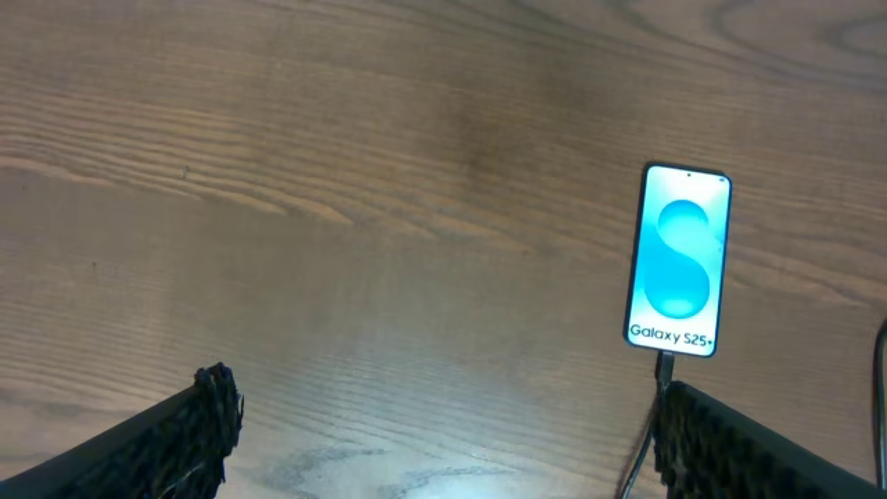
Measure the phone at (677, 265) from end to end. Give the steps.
Actual size ≈ 15.7 cm
Endpoints: (668, 349), (689, 166)
Size in pixels = √((689 − 668)² + (349 − 166)²) = 184 px
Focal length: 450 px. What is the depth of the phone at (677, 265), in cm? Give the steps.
Distance from the camera = focal length × actual size / size in pixels = 450 × 15.7 / 184 = 38.4 cm
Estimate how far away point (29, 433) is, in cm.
37.4
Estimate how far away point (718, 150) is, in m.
0.398
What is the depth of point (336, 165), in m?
0.400
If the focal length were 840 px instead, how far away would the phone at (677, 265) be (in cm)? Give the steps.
Distance from the camera = focal length × actual size / size in pixels = 840 × 15.7 / 184 = 71.7 cm
